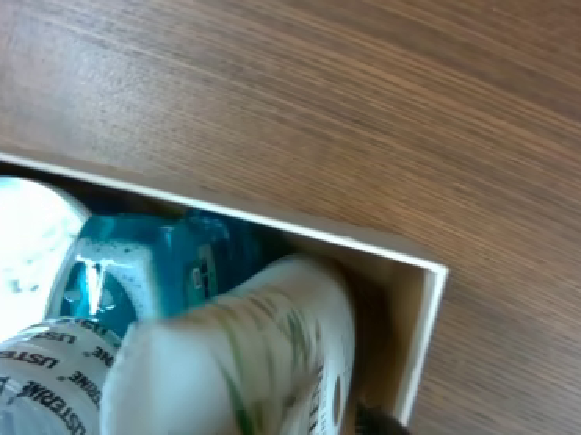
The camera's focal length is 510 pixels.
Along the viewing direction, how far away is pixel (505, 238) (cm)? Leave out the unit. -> 24.3
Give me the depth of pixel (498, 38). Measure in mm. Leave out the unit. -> 240
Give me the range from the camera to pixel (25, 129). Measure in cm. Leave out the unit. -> 26.3
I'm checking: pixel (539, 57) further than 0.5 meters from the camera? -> no
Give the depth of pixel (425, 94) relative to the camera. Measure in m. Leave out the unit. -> 0.244
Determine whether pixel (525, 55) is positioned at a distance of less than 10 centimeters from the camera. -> no
